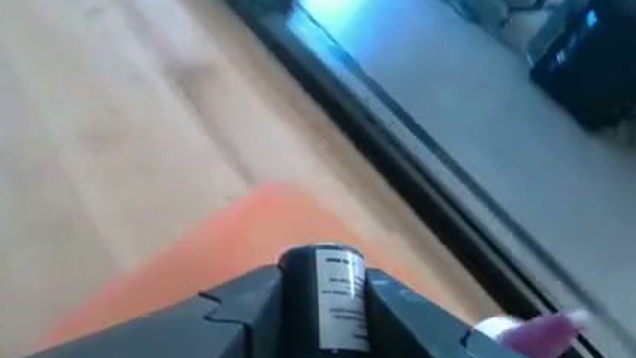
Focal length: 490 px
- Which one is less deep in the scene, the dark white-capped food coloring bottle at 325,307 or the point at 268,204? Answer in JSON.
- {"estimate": "dark white-capped food coloring bottle at 325,307"}
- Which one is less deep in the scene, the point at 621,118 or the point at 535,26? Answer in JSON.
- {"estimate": "point at 621,118"}
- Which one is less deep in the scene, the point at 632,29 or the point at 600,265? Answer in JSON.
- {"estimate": "point at 600,265"}
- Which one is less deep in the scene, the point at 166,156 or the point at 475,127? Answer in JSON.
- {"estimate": "point at 166,156"}
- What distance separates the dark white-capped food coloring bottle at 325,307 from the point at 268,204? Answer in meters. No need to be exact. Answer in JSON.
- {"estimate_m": 0.1}
